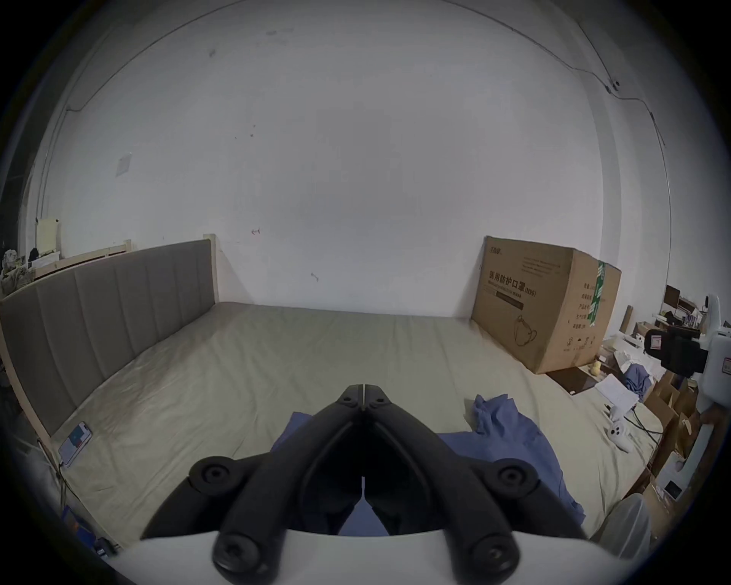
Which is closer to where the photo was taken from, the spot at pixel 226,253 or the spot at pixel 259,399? The spot at pixel 259,399 is nearer the lens.
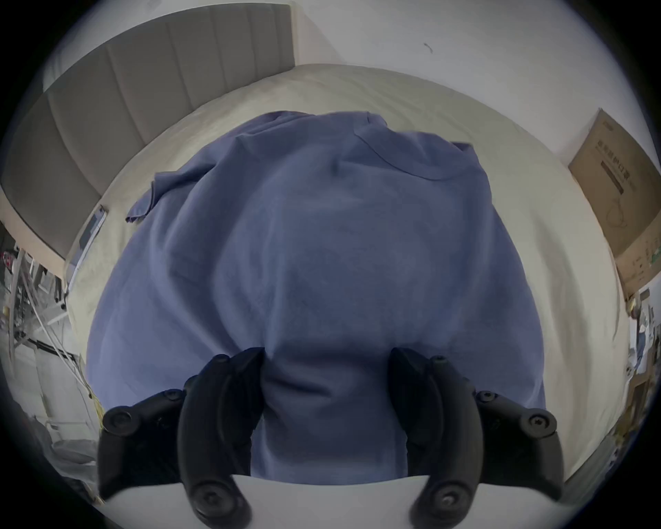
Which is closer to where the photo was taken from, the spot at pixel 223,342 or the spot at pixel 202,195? The spot at pixel 223,342 is nearer the lens.
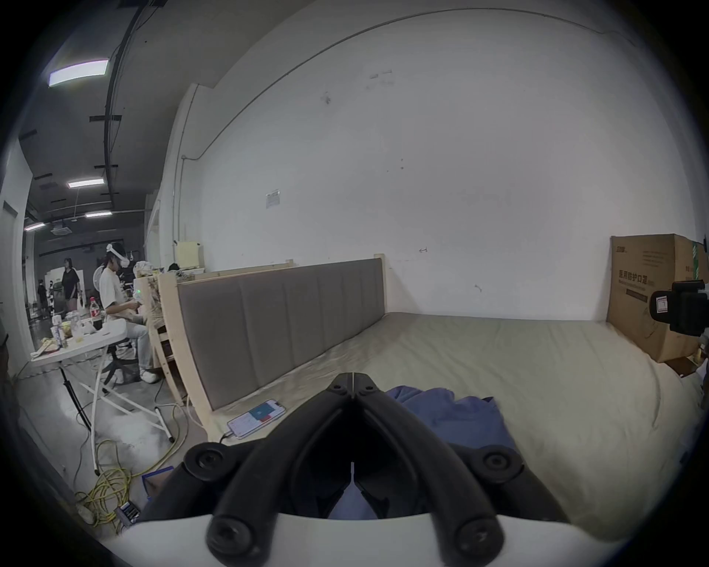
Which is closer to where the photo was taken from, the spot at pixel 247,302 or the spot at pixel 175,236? The spot at pixel 247,302 is nearer the lens.
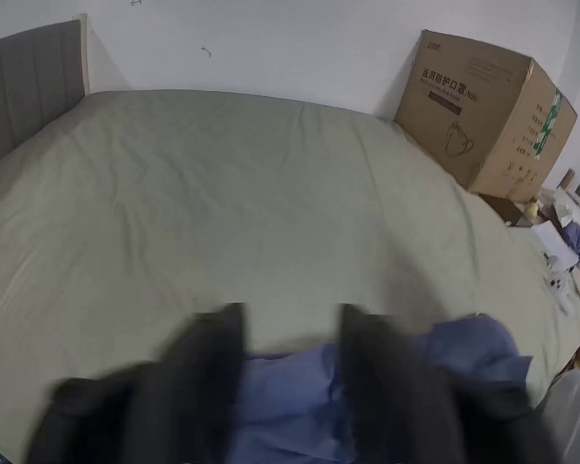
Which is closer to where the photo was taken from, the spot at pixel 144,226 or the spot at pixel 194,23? The spot at pixel 144,226 is nearer the lens.
